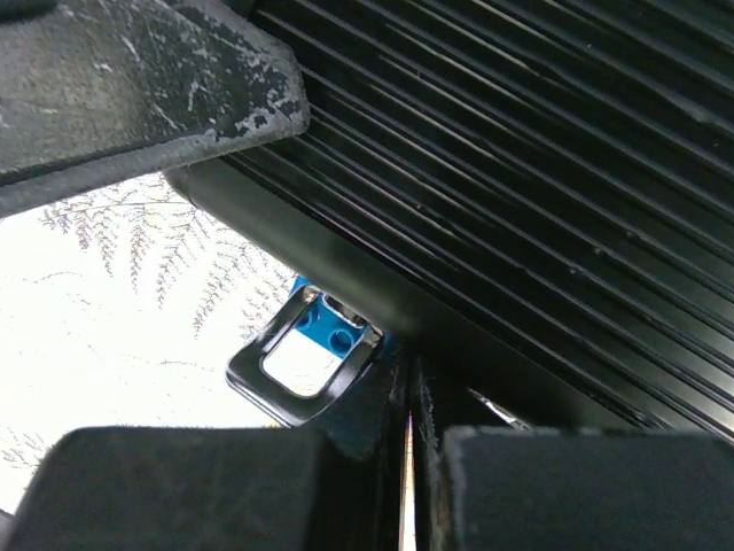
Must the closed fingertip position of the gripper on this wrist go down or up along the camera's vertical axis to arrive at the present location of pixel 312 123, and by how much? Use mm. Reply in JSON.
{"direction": "up", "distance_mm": 47}

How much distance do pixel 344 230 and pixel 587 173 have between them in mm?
43

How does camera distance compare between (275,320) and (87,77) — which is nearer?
(87,77)

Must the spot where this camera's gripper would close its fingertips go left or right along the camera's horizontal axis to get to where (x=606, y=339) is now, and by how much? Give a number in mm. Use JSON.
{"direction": "right", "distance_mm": 27}

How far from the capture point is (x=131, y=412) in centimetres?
21.4

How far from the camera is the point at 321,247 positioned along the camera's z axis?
95 mm

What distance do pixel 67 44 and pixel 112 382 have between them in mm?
175

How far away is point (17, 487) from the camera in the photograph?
24.8cm

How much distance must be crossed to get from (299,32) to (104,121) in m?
0.04

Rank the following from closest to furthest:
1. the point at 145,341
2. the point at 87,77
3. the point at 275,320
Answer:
the point at 87,77
the point at 275,320
the point at 145,341

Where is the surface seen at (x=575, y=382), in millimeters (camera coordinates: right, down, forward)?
(36, 19, 83)

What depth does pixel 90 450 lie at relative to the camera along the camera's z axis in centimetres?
3.5

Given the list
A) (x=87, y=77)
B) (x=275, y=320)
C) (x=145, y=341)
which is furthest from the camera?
(x=145, y=341)

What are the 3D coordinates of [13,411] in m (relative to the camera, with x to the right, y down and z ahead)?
(-0.160, 0.062, 0.239)

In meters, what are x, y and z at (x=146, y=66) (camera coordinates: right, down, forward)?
(-0.031, -0.030, 0.073)

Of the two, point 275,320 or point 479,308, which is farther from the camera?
point 275,320

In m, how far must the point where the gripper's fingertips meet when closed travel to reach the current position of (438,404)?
0.06

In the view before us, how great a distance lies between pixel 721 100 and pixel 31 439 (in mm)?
285

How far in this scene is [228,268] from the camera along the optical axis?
0.601ft

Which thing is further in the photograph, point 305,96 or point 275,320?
point 275,320

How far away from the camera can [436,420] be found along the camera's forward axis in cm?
7.9

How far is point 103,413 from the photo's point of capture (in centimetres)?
21.9

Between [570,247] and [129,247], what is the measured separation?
0.563 feet

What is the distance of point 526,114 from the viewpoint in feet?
0.25

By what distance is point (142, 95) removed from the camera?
7.4cm

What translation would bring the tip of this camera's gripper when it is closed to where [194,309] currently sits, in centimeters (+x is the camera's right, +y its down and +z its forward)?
(-7.7, -0.7, 4.4)
